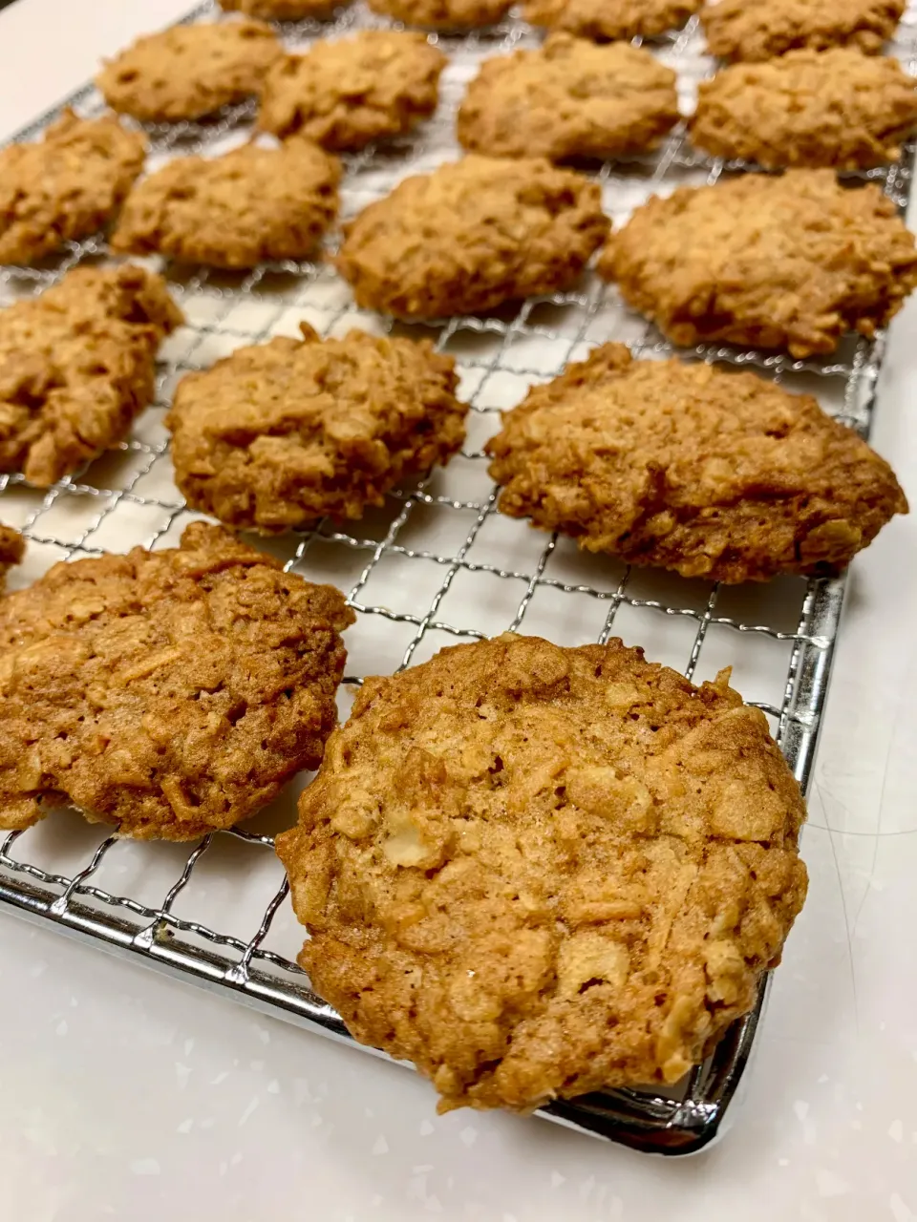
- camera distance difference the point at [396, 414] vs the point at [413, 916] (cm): 7.0
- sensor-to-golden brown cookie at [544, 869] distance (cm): 19.6
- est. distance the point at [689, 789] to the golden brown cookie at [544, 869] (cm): 2.4
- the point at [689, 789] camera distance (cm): 20.2
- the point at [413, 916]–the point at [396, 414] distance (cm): 10.5
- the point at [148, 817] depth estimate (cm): 22.0
